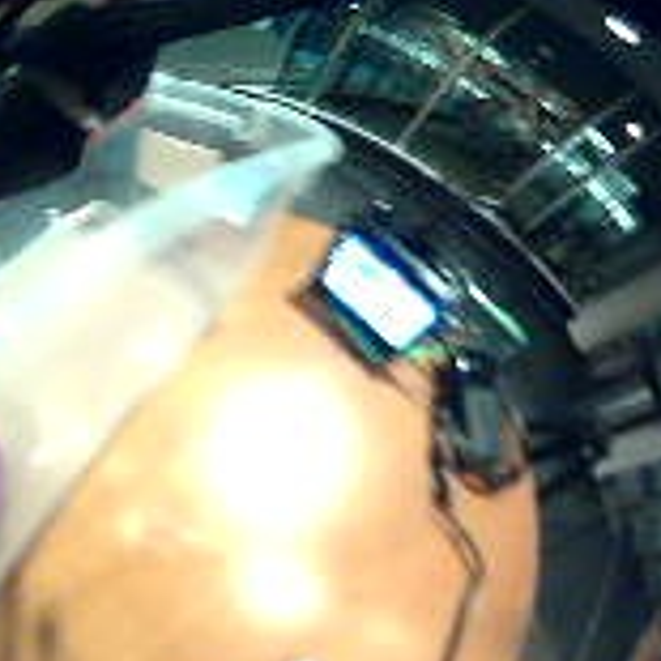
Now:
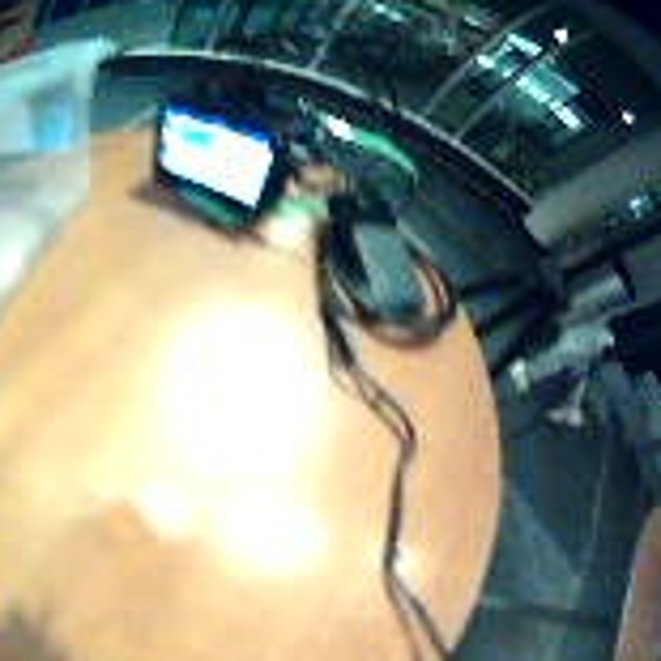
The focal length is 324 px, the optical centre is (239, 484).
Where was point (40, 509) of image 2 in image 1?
[185, 592]
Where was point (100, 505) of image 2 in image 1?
[240, 598]
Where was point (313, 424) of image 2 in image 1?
[410, 555]
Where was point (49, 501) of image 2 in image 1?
[195, 586]
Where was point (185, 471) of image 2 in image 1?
[313, 581]
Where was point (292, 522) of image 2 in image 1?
[381, 633]
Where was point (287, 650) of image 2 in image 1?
out of view
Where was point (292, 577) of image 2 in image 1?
out of view
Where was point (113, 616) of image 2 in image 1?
out of view
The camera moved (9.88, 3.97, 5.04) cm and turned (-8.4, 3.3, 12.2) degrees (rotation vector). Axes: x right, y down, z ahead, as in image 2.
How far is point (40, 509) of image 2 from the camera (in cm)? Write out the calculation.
In image 1: (185, 592)
Lens distortion: too large to triangulate
Estimated depth: about 20.6 cm
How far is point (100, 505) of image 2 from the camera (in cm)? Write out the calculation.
In image 1: (240, 598)
Lens distortion: too large to triangulate
Estimated depth: about 21.5 cm
